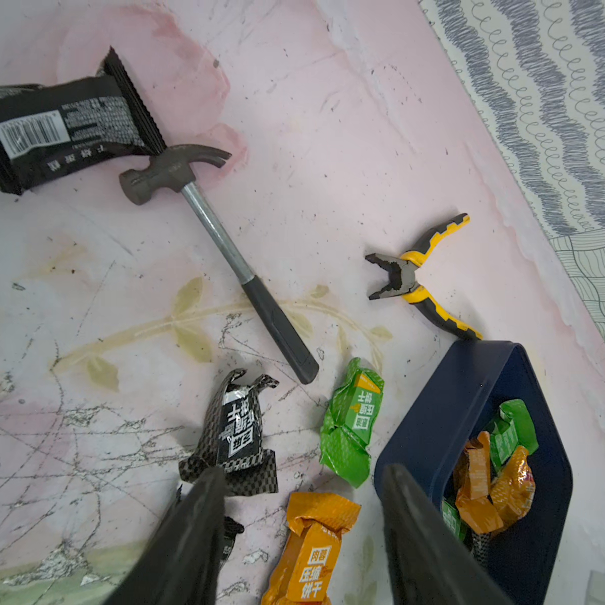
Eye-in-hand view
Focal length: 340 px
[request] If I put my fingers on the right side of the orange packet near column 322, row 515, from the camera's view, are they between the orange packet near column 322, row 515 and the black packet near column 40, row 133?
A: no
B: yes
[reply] A: no
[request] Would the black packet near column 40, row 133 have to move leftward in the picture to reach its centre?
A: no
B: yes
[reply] A: no
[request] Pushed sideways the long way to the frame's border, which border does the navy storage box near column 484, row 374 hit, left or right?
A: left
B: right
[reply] A: left
